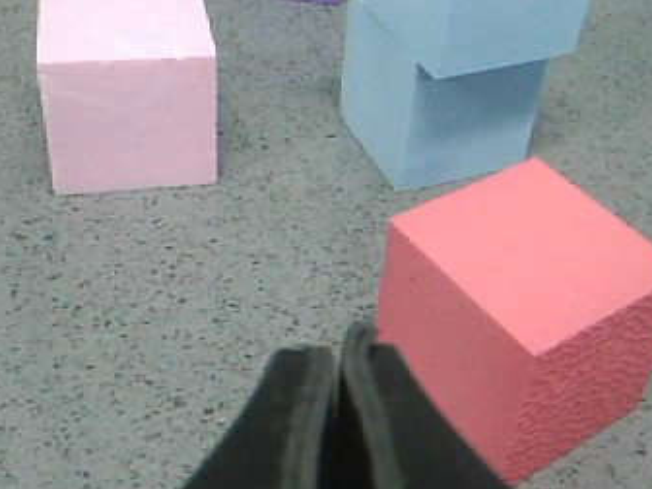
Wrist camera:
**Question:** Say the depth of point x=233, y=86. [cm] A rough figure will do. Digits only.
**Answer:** 43

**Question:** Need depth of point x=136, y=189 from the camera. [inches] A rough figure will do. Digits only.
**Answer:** 15

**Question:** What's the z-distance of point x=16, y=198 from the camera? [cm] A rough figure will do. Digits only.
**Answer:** 36

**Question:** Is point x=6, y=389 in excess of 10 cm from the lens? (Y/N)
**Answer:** Y.

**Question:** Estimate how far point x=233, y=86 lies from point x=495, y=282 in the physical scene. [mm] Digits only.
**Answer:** 210

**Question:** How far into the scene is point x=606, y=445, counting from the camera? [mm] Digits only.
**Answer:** 295

